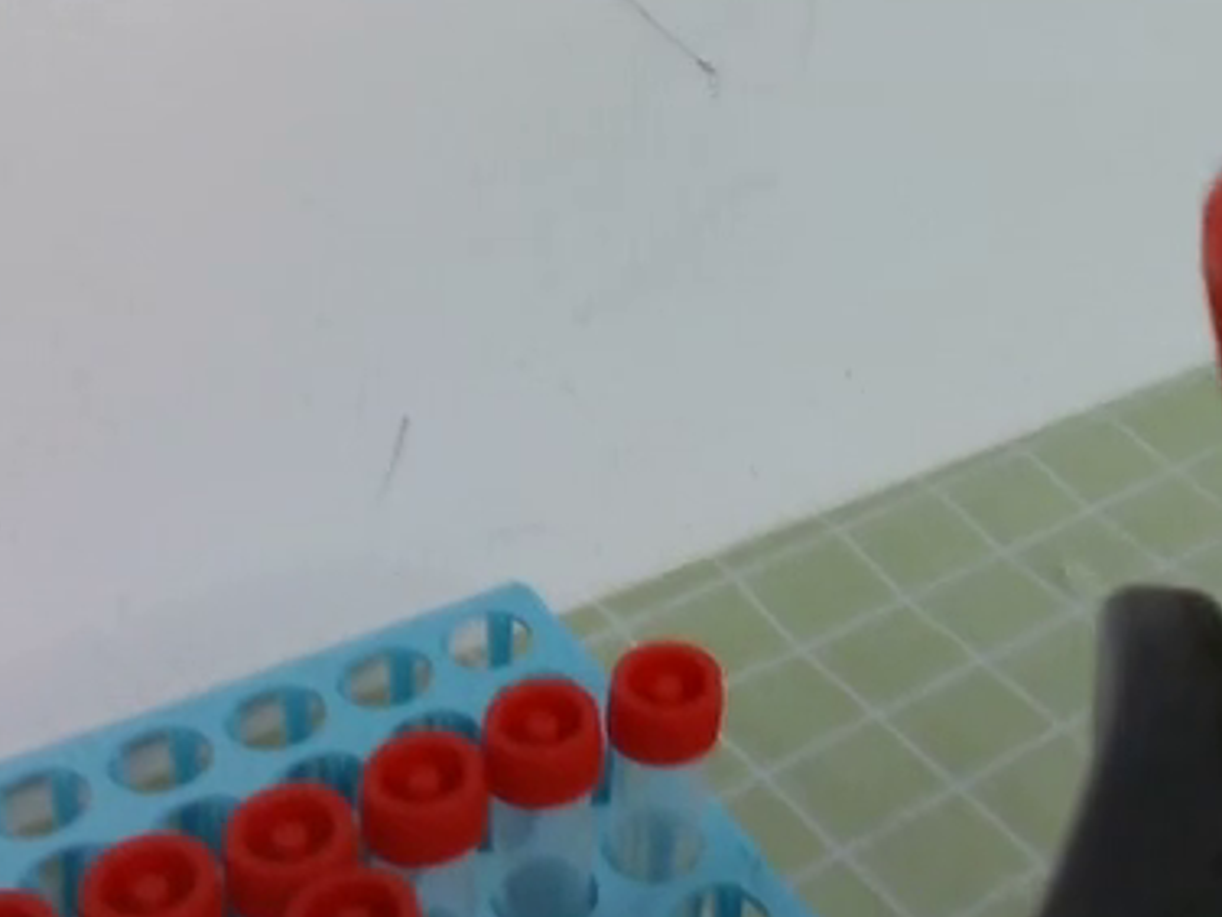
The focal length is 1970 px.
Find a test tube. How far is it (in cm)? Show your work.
Location: (424, 782)
Edge pixels: (375, 858), (476, 858)
Size in pixels = 476 − 375 = 101 px
True size ≈ 2.2 cm
Depth = focal length × true size / size in pixels = 1970 × 2.2 / 101 = 42.9 cm
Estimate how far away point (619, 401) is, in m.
0.655
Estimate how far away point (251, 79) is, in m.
0.524
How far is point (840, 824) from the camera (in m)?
0.605
